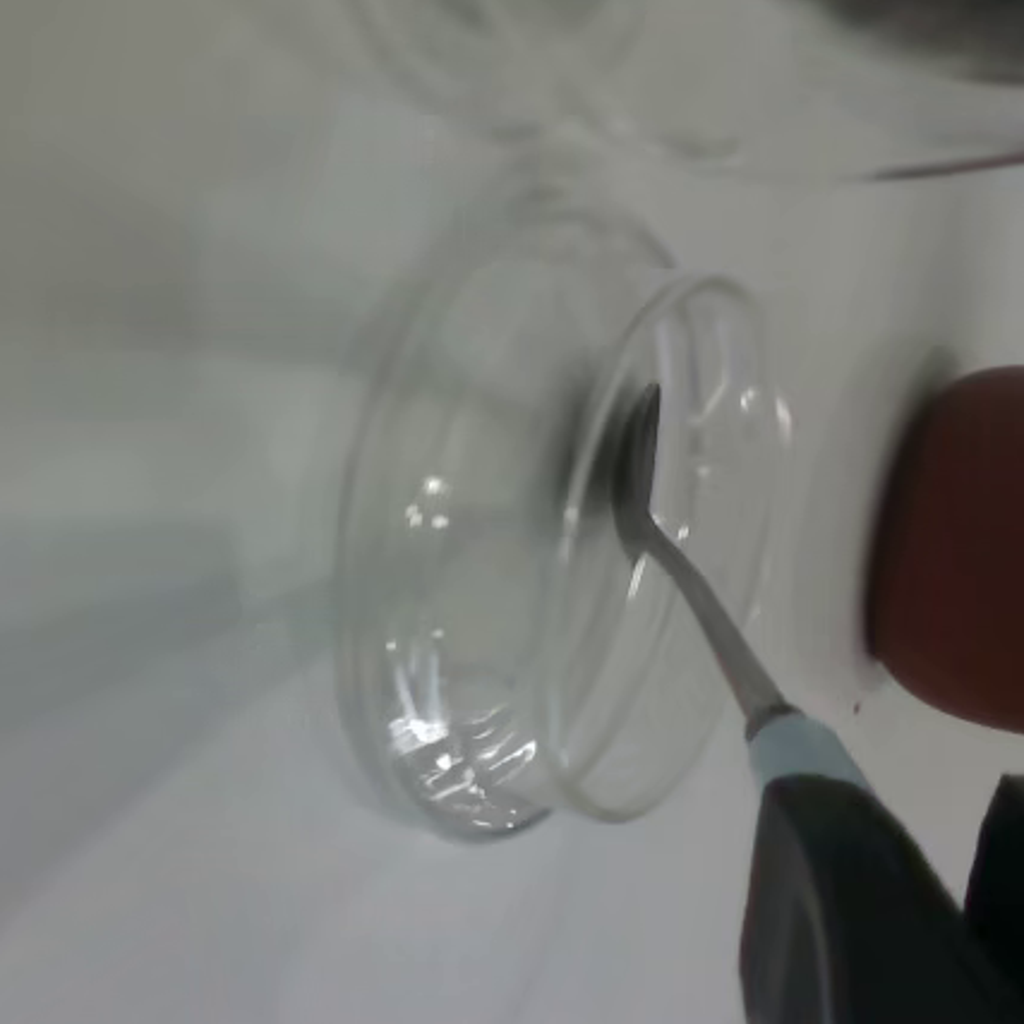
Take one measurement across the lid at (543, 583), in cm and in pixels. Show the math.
Actual size ~ 9.5 cm
Endpoints: (504, 833), (604, 201)
Size in the image = sqrt((604 - 504)**2 + (833 - 201)**2) = 640 px
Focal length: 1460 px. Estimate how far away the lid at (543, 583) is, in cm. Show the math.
Depth = focal length * actual size / size in the image = 1460 * 9.5 / 640 = 21.7 cm
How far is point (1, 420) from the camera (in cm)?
12.6
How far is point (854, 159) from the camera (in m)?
0.297
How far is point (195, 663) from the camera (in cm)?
15.4
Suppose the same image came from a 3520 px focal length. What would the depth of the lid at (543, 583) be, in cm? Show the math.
Depth = focal length * actual size / size in the image = 3520 * 9.5 / 640 = 52.2 cm
